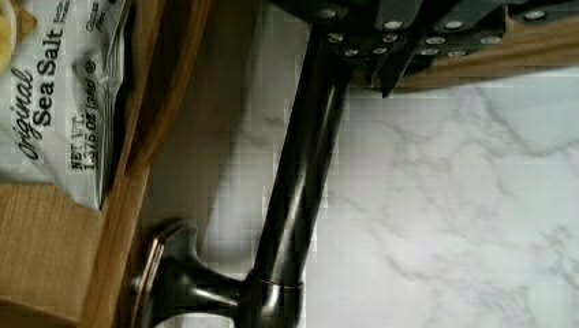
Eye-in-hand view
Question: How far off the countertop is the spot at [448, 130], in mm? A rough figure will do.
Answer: 0 mm.

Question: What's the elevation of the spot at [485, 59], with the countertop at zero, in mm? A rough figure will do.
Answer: 15 mm.

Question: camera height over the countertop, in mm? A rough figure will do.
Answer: 259 mm.

